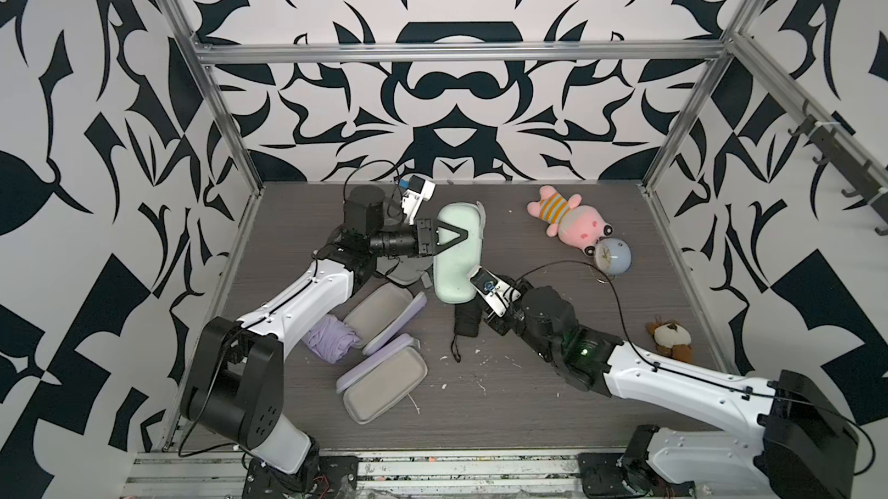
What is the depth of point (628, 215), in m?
1.215
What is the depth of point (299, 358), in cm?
89.8
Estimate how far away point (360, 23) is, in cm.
91.2
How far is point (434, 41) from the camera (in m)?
0.947
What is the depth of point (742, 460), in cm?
49.9
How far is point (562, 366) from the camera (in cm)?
60.2
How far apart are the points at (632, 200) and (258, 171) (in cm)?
111.5
